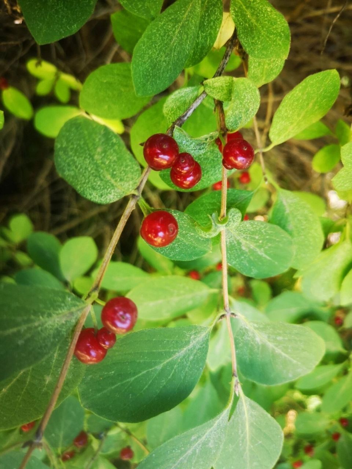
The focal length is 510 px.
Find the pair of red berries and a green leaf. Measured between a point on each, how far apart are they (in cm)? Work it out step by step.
Pair of red berries: at (106, 335), depth: about 10.4 cm
Green leaf: at (146, 373), depth: about 10.9 cm
Difference in the image plane: about 1.2 cm
Depth difference = 10.9 - 10.4 = 0.5 cm
Straight-line distance = sqrt(difference in the image plane^2 + depth difference^2) = sqrt(1.2^2 + 0.5^2) = 1.3 cm
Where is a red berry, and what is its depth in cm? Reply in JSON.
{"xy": [159, 229], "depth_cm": 9.8}
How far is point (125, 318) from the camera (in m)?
0.101
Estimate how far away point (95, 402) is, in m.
0.106
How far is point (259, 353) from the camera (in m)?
0.124
